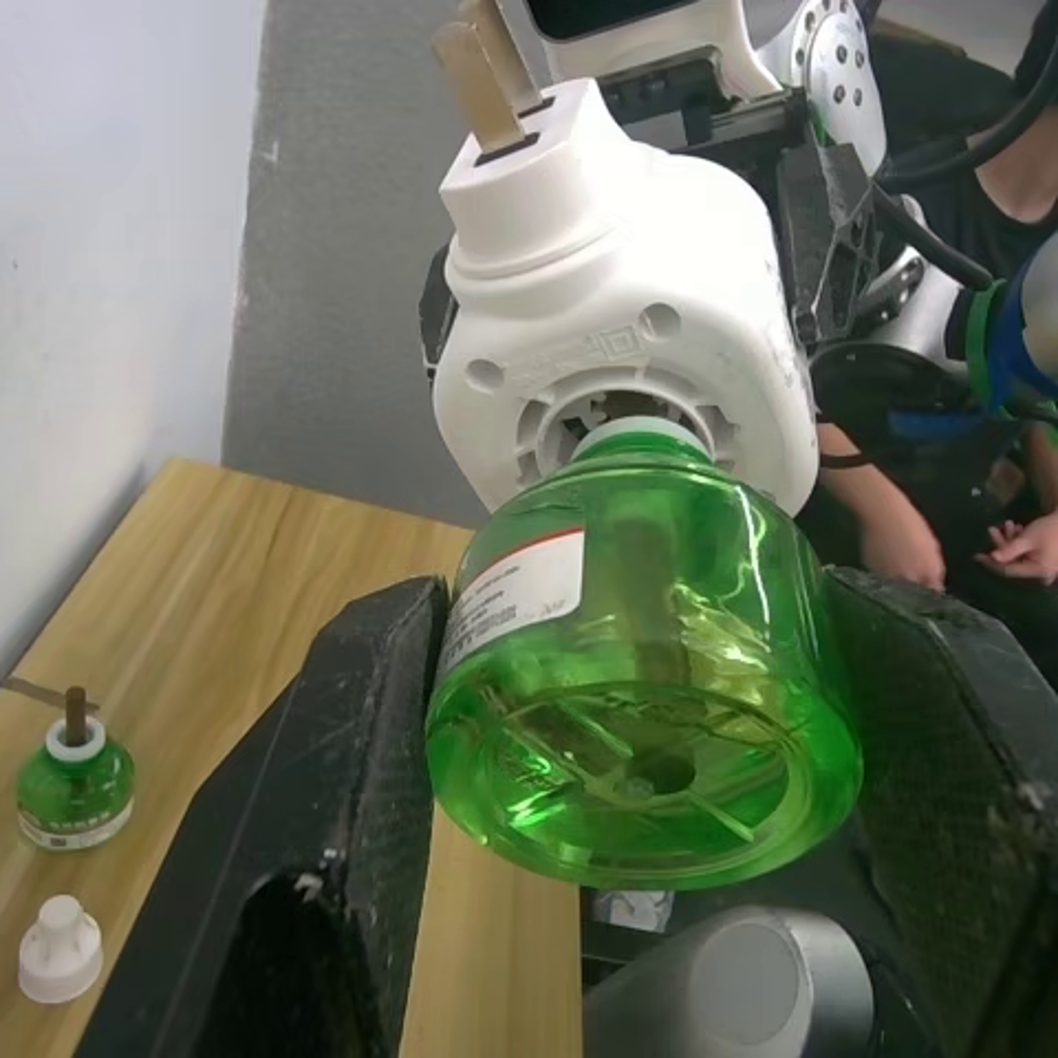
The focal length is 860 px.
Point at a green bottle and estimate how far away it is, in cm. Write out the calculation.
Pixel: (640, 728)
Edges: (430, 703), (824, 619)
Apparent size = √((824 - 430)² + (703 - 619)²) = 403 px
Real size ≈ 3.9 cm
Distance = focal length · real size / apparent size = 860 · 3.9 / 403 = 8.3 cm
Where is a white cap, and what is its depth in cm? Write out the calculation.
Pixel: (62, 948)
Edges: (60, 895), (60, 1001)
Apparent size = 1001 - 895 = 106 px
Real size ≈ 3.7 cm
Distance = focal length · real size / apparent size = 860 · 3.7 / 106 = 30.0 cm
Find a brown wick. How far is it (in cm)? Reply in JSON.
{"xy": [76, 728], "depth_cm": 34.7}
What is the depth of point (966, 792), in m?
0.07
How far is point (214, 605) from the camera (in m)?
0.49
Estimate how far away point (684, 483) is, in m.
0.09
